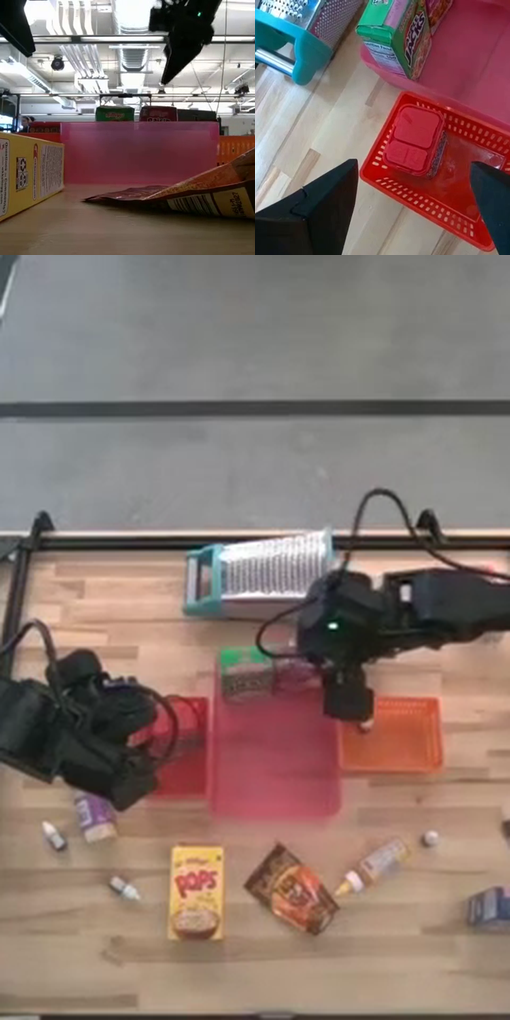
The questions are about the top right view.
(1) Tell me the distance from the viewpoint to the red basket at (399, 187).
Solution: 272mm
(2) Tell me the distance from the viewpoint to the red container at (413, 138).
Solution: 220mm
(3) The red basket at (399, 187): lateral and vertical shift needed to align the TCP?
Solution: 4mm to the left / 102mm down
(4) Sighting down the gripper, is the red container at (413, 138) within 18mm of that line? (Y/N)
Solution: N
